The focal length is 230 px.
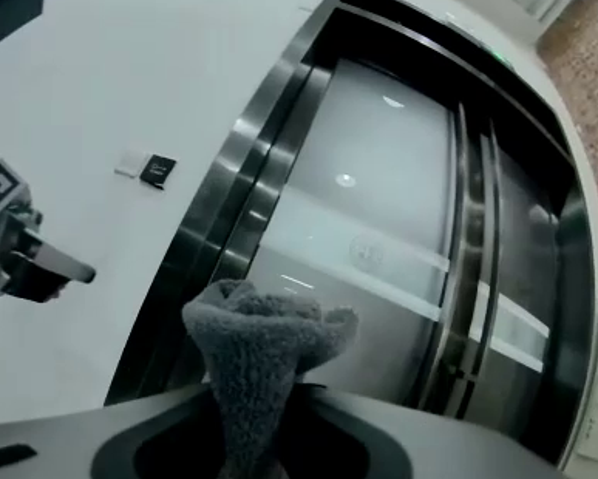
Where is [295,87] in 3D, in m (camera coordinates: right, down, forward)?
(0.005, -0.568, 0.803)

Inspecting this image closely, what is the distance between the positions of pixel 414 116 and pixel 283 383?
4.229 feet

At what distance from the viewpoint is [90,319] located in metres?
0.414

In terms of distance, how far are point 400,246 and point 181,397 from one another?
851 mm

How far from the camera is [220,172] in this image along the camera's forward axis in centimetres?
55.2

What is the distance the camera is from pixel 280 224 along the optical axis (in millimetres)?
761

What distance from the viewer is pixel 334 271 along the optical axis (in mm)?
748

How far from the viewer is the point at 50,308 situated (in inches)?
15.42

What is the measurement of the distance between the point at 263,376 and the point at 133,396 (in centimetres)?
55.6

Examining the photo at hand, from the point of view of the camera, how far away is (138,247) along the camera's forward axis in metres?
0.491

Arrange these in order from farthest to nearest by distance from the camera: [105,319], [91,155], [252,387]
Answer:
[91,155] > [105,319] > [252,387]

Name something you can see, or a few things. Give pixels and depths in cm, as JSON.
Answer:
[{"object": "grey cloth", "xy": [257, 371], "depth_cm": 7.5}]

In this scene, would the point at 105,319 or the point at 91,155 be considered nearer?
the point at 105,319

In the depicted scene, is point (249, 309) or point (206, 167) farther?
point (206, 167)

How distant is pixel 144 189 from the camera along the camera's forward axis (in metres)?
0.538

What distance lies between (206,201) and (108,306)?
0.363 metres

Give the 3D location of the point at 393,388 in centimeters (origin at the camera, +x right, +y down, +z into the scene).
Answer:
(33.2, 48.3, 67.5)

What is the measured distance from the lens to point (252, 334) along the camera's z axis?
77 millimetres
